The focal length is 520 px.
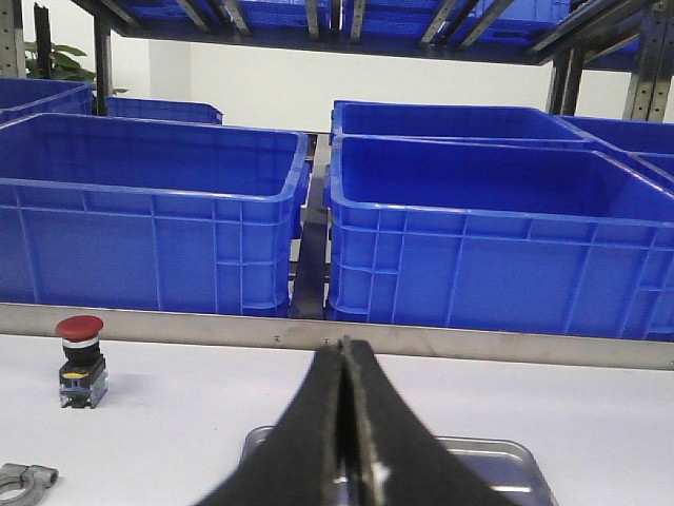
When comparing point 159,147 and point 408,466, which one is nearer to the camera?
point 408,466

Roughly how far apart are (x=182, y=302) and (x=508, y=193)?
530 mm

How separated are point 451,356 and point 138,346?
352 millimetres

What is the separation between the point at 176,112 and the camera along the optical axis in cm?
200.5

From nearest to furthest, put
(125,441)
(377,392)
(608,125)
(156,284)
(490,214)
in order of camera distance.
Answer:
(377,392) < (125,441) < (490,214) < (156,284) < (608,125)

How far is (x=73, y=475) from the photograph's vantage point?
0.387m

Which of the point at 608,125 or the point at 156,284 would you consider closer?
the point at 156,284

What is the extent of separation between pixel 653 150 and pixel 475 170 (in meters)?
0.480

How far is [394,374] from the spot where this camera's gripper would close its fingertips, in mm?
454

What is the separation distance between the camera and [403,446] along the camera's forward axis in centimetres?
7.4

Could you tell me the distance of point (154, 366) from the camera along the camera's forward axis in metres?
0.541

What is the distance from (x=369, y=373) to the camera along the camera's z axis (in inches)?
3.81

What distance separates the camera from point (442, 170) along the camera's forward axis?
0.823 m

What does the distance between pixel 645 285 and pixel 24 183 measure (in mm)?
662

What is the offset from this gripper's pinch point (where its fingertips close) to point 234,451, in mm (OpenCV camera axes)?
(-84, 139, 307)

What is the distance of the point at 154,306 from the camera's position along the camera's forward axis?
595mm

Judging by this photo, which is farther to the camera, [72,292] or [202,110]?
[202,110]

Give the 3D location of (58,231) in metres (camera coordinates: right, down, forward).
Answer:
(-0.294, -0.010, 0.558)

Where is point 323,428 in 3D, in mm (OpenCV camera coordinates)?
(-2, 29, 79)

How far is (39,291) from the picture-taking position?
59.0 centimetres

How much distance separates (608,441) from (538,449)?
71mm

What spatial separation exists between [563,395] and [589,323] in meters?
0.100

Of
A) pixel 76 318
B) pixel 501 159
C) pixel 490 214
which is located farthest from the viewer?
pixel 501 159

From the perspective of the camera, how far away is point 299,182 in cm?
61.2

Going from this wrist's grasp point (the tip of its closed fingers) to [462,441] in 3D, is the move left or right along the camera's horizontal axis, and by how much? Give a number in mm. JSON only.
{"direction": "right", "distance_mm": 105}

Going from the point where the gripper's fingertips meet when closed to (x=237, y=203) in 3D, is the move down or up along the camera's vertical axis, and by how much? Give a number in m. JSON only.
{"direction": "up", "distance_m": 0.070}

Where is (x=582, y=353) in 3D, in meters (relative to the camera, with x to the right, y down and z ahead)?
(0.282, 0.128, 0.592)
